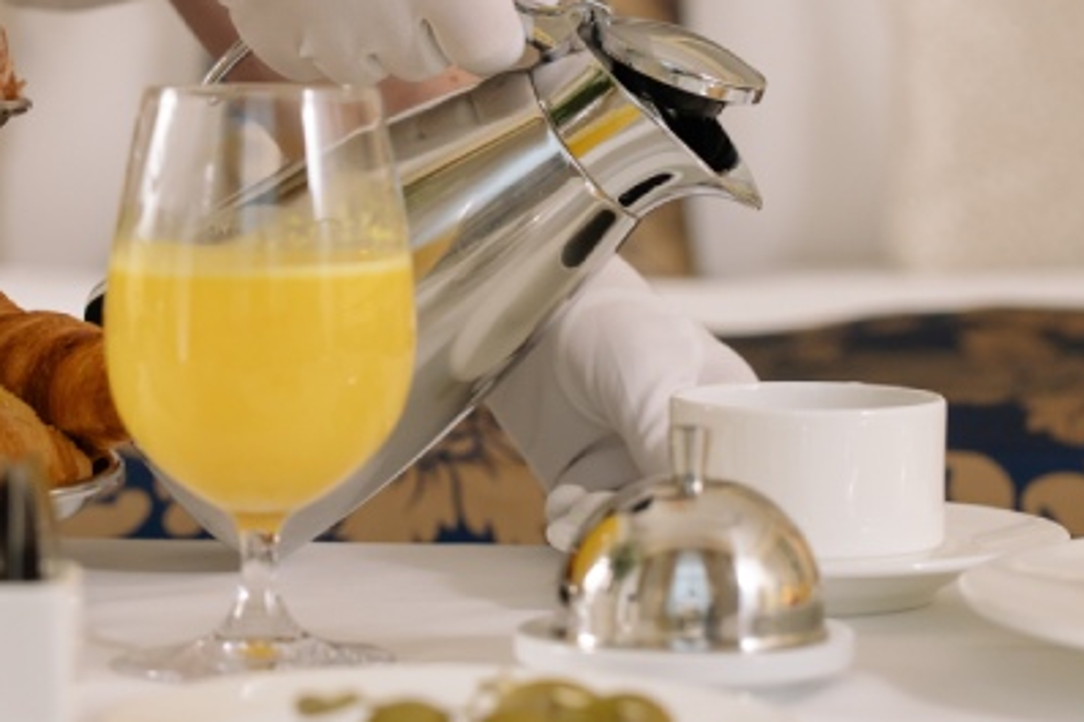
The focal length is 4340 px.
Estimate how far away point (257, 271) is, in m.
1.348
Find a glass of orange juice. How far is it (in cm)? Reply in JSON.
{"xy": [260, 325], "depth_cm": 134.8}
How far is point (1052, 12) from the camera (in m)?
3.576
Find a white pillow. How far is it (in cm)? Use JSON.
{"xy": [840, 25], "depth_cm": 368.9}
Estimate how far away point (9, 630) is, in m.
1.211
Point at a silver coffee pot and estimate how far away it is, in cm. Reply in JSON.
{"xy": [535, 205], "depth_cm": 150.4}
